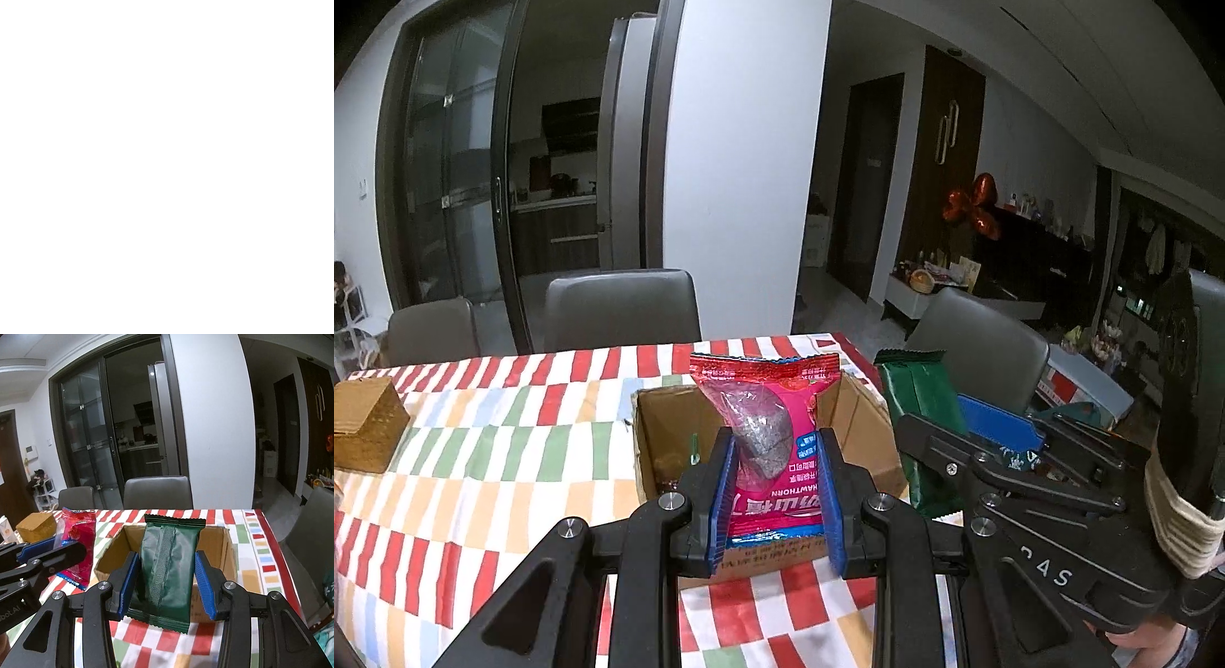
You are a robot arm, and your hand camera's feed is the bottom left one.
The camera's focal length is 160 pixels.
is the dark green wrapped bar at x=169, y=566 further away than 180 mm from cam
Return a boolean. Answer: False
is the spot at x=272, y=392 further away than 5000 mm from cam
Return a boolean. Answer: False
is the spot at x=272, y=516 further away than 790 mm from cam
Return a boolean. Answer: True
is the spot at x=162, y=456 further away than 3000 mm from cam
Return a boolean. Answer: False
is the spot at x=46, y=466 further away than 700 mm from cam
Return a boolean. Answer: True
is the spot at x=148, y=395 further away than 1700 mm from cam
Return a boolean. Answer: True
